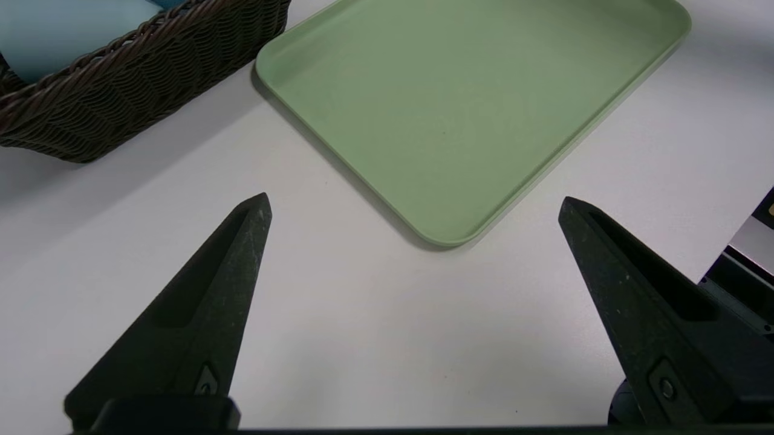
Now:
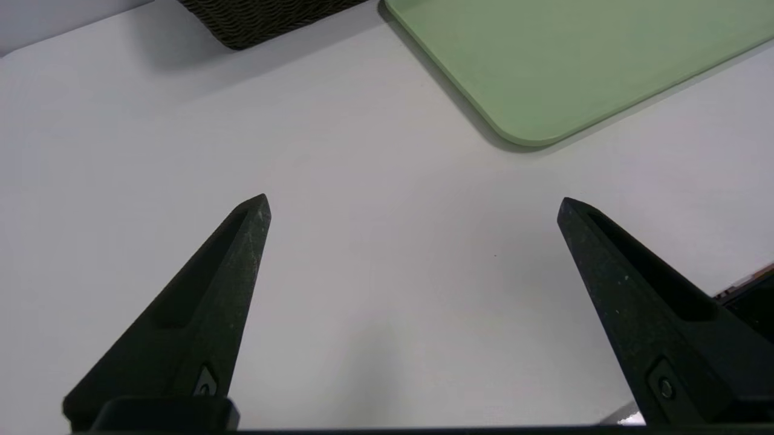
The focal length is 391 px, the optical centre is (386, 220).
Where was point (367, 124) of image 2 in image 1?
[275, 242]
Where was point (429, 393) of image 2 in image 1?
out of view
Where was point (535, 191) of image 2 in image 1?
[463, 291]
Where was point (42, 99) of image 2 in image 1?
out of view
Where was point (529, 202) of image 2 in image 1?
[460, 304]
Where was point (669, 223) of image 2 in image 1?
[583, 298]
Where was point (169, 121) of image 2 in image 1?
[18, 282]
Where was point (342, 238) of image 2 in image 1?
[283, 395]
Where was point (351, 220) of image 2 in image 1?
[286, 369]
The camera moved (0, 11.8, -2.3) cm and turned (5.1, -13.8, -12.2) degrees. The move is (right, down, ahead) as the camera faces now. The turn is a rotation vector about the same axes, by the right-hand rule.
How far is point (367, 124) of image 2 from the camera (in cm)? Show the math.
In image 1: (275, 242)
Lens distortion: small
With the camera's turn undone = (275, 242) rotated by (-5.1, 13.8, 12.2) degrees = (365, 262)
Shift in y = 262 - 124 = 138 px
Pixels from centre = 262 - 220 = 42 px
Depth = (focal length · move down - pixels from centre · move ahead) / shift = (391 · 11.8 - 42 · (-2.3)) / 138 = (4613.8 - (-96.6)) / 138 = 4710.4 / 138 = 34.1 cm
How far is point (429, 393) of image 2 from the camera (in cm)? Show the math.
In image 1: out of view, so can't triangulate
Estimated depth ≈ 23.0 cm
